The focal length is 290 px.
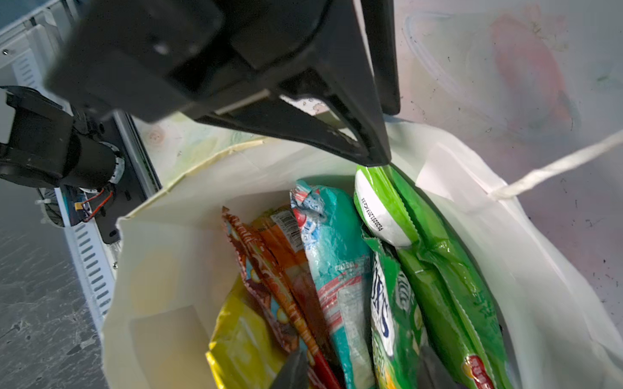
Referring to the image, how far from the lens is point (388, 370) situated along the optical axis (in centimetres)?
15.7

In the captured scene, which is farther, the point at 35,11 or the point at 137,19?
the point at 35,11

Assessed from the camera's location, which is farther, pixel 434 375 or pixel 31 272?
pixel 31 272

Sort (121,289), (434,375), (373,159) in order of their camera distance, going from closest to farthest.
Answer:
(434,375) < (373,159) < (121,289)

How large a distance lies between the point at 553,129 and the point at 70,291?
0.680 metres

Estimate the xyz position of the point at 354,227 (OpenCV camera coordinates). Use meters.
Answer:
(0.030, 0.021, 0.191)

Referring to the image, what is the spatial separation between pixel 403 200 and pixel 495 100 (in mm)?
296

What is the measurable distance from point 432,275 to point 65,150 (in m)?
0.419

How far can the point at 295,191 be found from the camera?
0.655ft

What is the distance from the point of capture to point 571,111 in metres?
0.338

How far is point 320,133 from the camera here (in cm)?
11.9

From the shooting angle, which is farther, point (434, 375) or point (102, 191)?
point (102, 191)

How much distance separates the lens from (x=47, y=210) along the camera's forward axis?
0.473 metres

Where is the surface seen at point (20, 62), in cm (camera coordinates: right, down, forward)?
(-46.1, -19.9, 54.3)

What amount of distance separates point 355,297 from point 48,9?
68.0 centimetres

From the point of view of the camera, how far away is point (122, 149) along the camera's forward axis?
1.516 feet

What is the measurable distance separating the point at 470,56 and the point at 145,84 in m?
0.444

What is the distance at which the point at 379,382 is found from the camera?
16.6 cm

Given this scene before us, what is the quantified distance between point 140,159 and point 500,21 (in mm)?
558

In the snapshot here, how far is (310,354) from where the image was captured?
0.171 meters

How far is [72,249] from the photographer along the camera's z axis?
1.494 feet

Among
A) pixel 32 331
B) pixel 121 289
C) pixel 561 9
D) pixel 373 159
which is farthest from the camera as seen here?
pixel 32 331

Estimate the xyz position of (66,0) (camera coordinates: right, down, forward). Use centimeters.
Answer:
(-39.4, -29.7, 54.3)
